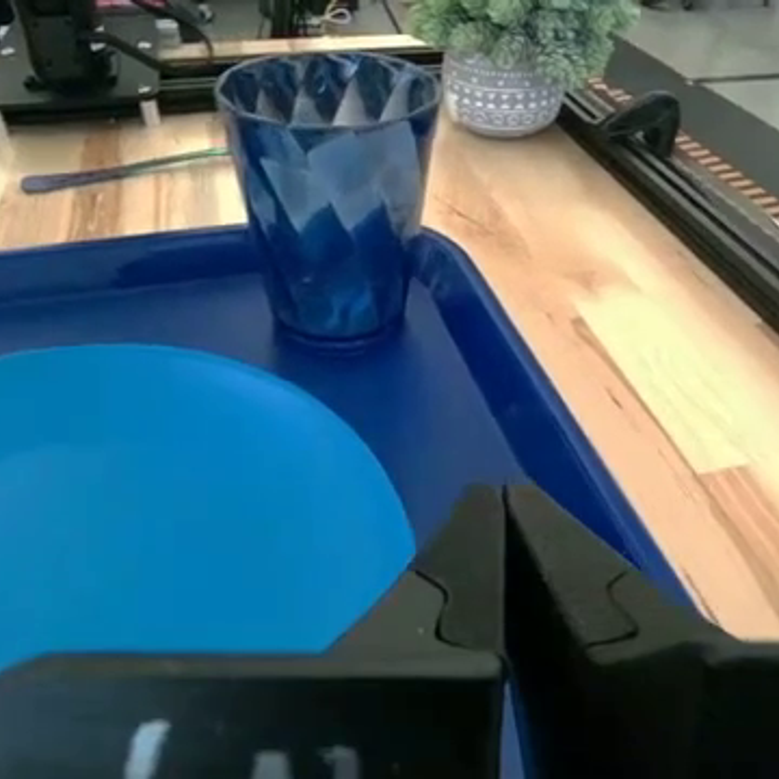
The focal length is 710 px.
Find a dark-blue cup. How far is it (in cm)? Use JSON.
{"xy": [329, 193], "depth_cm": 27.7}
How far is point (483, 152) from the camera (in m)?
0.499
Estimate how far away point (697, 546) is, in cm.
26.0
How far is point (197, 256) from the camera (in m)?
0.364
